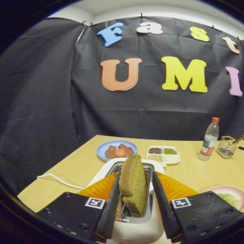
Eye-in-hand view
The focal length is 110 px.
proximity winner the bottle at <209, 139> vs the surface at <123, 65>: the bottle at <209, 139>
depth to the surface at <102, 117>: 850 mm
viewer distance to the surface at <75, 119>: 875 mm
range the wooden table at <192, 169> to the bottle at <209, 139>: 164 mm
